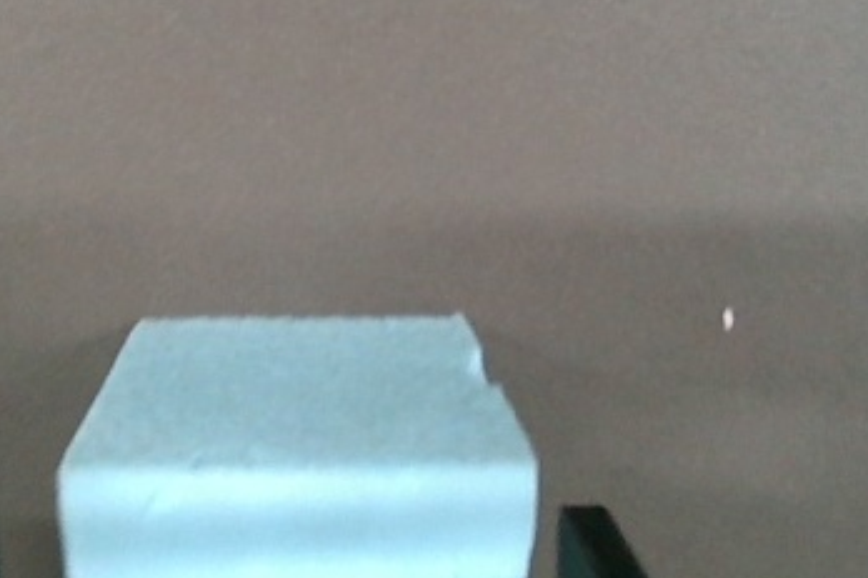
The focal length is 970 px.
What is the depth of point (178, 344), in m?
0.162
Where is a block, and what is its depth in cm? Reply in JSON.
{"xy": [301, 496], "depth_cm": 11.4}
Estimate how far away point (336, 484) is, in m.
0.114
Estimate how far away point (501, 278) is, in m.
0.172
